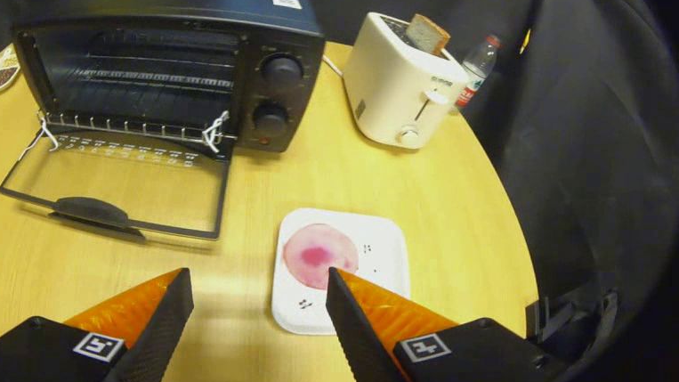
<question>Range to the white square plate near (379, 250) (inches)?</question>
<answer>12.8in</answer>
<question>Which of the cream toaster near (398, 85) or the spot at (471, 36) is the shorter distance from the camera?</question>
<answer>The cream toaster near (398, 85)</answer>
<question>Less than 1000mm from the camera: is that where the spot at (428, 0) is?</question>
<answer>Yes</answer>
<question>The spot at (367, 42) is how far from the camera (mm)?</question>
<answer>417mm</answer>
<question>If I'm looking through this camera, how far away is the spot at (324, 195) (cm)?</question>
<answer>35.3cm</answer>
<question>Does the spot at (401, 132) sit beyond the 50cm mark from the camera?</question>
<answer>No</answer>
